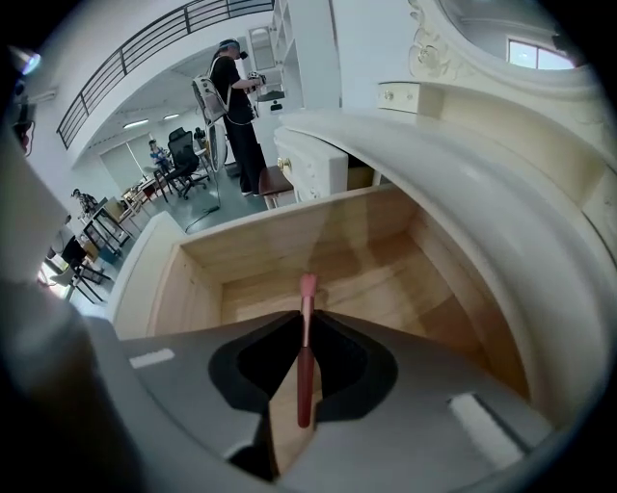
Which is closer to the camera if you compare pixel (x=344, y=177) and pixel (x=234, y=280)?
Pixel (x=344, y=177)
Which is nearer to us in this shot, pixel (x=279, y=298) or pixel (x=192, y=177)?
Pixel (x=279, y=298)
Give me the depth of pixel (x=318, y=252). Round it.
16cm
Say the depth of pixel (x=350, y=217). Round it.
14cm
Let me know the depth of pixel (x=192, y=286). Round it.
11cm
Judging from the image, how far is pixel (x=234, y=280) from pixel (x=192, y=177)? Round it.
309cm
